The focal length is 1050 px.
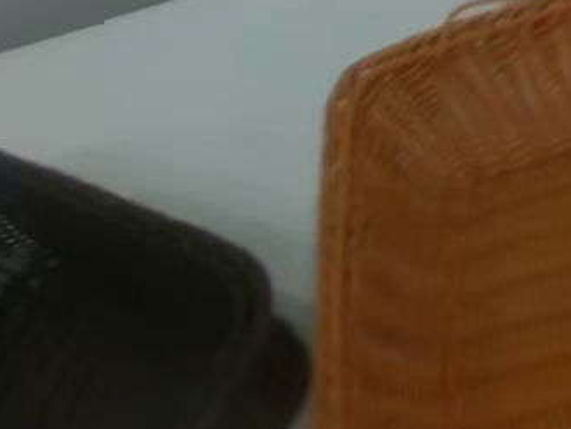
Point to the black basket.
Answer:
[58, 376]

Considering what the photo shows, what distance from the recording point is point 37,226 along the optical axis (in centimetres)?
71.7

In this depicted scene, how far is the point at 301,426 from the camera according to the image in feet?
1.999

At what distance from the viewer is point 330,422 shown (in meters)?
0.500

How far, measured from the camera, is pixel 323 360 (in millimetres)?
520

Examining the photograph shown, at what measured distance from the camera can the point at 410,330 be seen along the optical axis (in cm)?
57.1

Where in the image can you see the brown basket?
(552, 306)

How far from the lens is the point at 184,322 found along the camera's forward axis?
67.0cm
